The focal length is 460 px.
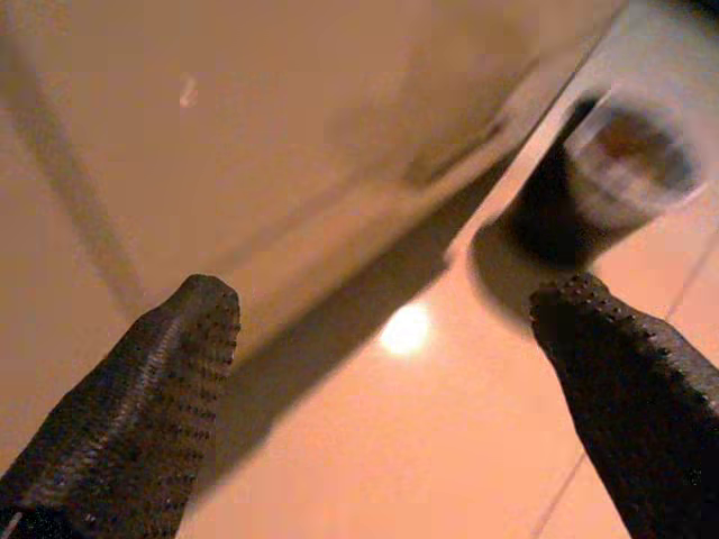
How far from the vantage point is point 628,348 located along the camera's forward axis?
72 millimetres

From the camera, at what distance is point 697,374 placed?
0.063 meters

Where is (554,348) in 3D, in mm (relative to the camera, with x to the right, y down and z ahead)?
(41, 18, 95)

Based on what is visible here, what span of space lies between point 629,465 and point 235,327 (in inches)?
3.06

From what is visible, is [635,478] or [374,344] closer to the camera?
[635,478]

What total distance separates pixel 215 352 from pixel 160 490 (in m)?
0.028

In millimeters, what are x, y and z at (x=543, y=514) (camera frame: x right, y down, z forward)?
(255, 351, 625)

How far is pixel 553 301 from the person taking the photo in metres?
0.095

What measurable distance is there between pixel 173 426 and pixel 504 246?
2.744 feet

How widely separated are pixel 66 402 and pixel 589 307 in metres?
0.086

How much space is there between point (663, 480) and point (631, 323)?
0.023m

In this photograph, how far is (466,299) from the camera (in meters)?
0.793

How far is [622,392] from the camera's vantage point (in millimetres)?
72

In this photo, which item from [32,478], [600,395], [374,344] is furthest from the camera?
[374,344]

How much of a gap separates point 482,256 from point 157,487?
0.810 meters

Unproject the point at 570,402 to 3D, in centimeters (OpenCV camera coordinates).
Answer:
(4.2, 2.8, 9.0)

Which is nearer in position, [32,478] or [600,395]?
[32,478]

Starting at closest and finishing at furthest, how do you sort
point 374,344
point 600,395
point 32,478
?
point 32,478
point 600,395
point 374,344

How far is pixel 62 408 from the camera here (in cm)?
6.0

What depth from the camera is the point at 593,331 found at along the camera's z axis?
0.081 meters

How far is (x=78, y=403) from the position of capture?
6.1cm

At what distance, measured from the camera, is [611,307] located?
0.263 ft

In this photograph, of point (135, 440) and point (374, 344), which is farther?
point (374, 344)
